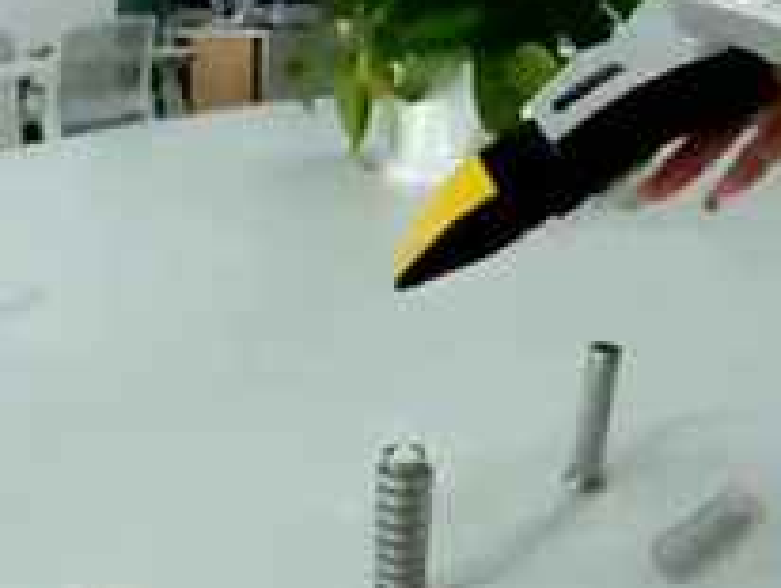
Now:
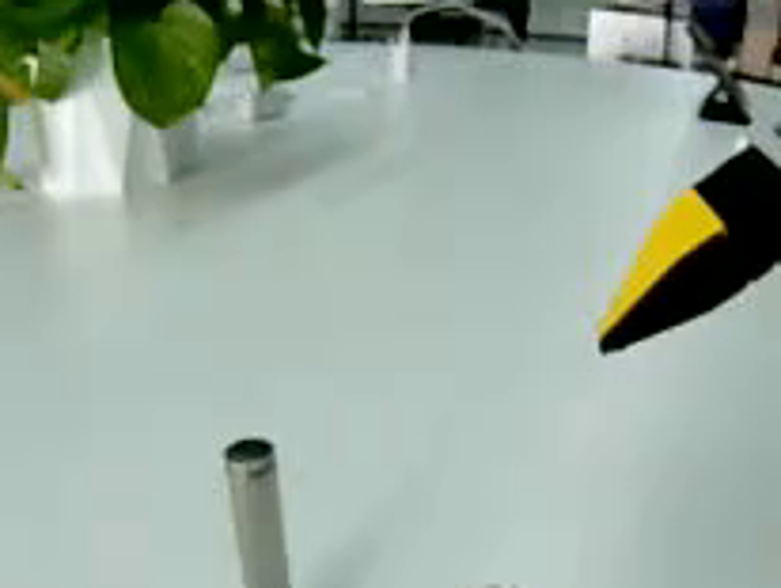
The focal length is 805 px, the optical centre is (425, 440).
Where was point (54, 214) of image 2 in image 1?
[399, 196]
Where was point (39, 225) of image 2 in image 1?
[387, 202]
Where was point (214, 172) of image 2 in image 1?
hidden
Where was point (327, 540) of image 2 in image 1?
[622, 442]
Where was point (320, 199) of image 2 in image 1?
[623, 226]
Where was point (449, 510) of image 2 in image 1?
[705, 442]
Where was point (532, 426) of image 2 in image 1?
[770, 407]
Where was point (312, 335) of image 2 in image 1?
[618, 321]
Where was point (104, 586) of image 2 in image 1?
[466, 438]
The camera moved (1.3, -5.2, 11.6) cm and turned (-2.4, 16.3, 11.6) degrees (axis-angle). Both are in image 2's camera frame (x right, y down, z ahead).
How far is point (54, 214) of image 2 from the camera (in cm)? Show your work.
Match in image 1: (399, 196)
Lens distortion: too large to triangulate
Estimated depth ≈ 54.4 cm
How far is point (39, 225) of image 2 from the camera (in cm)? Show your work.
Match in image 1: (387, 202)
Lens distortion: too large to triangulate
Estimated depth ≈ 52.4 cm
